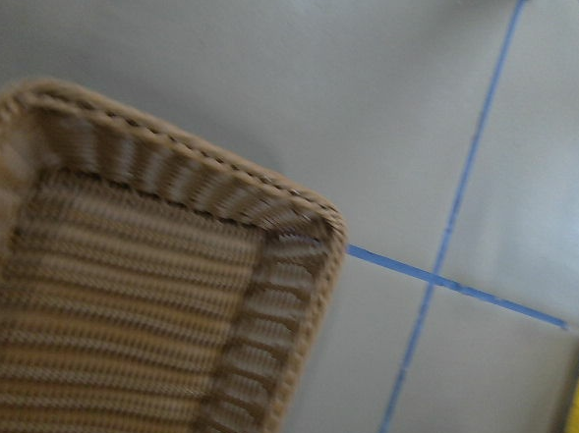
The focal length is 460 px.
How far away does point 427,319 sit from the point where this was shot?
I'd estimate 0.503 metres.
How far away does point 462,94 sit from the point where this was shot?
I'd estimate 0.493 metres.
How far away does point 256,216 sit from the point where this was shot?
I'd estimate 0.351 metres.
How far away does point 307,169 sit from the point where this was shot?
I'd estimate 0.400 metres.
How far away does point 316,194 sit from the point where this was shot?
I'd estimate 0.327 metres.
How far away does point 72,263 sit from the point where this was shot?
I'd estimate 0.300 metres.
